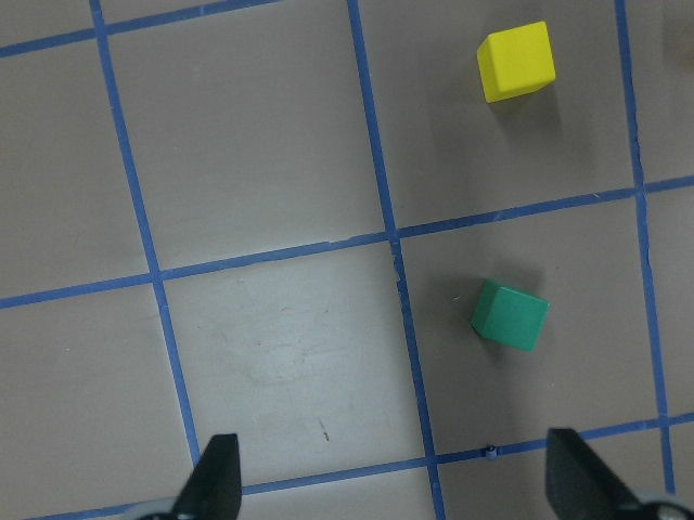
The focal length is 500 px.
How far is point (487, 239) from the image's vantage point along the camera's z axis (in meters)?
0.49

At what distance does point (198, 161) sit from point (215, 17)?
134mm

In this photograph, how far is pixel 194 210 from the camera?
49.1 cm

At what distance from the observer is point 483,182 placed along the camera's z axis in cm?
48.3

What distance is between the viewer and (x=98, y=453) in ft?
1.72

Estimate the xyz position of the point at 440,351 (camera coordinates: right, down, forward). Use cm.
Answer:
(9.1, 9.0, 50.4)

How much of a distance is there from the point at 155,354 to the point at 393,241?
0.27 metres

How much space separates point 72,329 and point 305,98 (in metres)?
0.33

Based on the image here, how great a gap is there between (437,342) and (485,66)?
26.3 centimetres

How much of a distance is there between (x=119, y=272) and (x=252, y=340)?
0.483ft

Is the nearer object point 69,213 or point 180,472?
point 69,213

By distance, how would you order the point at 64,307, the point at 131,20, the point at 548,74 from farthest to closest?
the point at 64,307 → the point at 131,20 → the point at 548,74

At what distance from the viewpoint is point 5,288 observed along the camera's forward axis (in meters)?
0.50

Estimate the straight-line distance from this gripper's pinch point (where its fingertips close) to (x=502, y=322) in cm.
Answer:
31.3

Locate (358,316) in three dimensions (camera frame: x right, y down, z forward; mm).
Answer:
(8, 55, 501)

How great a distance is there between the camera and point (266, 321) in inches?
19.81

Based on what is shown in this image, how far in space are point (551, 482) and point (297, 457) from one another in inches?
16.52

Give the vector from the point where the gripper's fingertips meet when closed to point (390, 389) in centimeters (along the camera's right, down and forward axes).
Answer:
(2.9, 7.2, 35.0)

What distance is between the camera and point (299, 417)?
0.52 m

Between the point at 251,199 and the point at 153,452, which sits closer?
the point at 251,199

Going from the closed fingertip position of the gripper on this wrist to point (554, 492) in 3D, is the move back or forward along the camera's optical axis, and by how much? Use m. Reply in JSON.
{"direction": "back", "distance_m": 0.021}

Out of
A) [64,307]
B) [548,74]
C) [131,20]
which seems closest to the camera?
[548,74]

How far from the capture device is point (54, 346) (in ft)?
1.67

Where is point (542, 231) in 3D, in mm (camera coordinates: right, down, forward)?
(187, -30, 488)

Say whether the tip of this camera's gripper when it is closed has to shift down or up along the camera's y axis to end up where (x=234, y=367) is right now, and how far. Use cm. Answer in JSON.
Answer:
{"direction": "down", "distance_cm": 5.0}

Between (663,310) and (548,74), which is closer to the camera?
(548,74)

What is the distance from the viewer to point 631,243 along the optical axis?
1.601 feet
